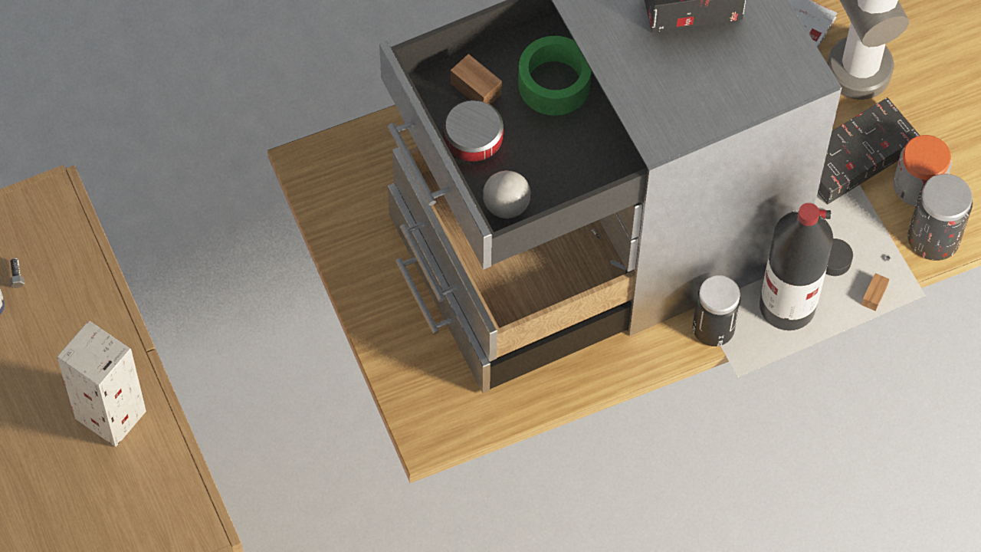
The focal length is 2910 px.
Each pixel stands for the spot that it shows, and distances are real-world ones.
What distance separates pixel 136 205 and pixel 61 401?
1457 mm

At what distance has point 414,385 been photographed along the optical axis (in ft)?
14.55

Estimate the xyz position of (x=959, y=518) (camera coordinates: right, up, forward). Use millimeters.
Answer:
(843, -436, 5228)

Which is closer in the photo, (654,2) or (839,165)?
(654,2)

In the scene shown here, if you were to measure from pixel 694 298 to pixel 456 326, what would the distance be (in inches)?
14.67

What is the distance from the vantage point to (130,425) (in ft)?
13.28

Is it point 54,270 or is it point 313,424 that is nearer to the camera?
point 54,270

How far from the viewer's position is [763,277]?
14.833ft

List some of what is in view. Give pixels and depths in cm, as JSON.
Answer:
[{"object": "cylinder", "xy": [839, 258], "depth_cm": 451.0}, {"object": "block", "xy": [875, 292], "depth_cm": 448.5}]

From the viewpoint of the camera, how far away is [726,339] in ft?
14.60

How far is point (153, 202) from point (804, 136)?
1.74 metres

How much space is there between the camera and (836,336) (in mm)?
5387

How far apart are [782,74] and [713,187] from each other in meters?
0.20

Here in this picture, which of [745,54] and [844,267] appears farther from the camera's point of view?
[844,267]

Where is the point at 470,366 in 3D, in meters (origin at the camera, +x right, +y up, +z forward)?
(-0.030, -0.138, 4.425)

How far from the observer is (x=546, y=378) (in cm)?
444.2

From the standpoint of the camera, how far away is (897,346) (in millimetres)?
5378

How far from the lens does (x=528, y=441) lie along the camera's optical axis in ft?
17.35
